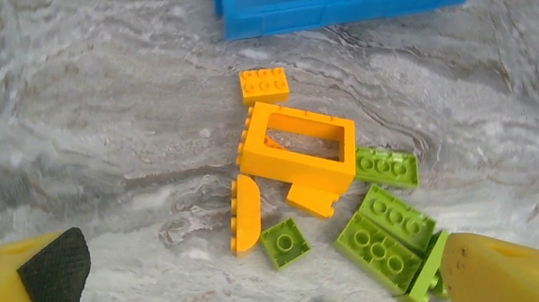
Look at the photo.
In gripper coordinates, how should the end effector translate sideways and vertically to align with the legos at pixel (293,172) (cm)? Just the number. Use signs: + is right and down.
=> +2.9, +10.9
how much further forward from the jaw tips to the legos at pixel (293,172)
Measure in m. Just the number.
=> 0.197
